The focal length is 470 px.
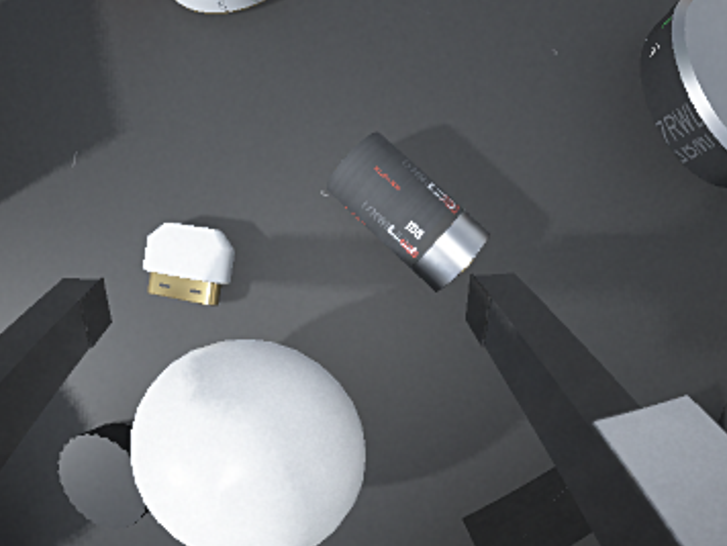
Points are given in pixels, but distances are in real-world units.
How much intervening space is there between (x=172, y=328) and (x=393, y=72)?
128mm

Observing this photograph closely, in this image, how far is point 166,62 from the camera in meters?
0.168

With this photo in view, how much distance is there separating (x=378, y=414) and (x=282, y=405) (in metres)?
0.063

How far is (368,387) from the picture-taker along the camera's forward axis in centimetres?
16.1

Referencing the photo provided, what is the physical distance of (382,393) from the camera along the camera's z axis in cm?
16.1

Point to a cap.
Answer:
[103, 477]

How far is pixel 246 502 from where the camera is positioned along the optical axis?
3.73 inches

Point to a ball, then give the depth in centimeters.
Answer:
(248, 450), 9.7 centimeters

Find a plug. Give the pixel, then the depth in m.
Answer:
[188,262], 0.152 m

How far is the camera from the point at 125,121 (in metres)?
0.166

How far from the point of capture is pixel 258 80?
0.549 feet

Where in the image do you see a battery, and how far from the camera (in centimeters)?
[407,211], 13.9 centimeters

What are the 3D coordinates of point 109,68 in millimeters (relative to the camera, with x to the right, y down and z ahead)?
(-111, -85, 167)

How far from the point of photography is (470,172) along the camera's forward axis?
0.166 metres

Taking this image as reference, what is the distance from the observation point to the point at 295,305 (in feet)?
0.534

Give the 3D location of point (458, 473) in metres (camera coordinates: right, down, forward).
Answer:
(0.035, 0.074, 0.160)
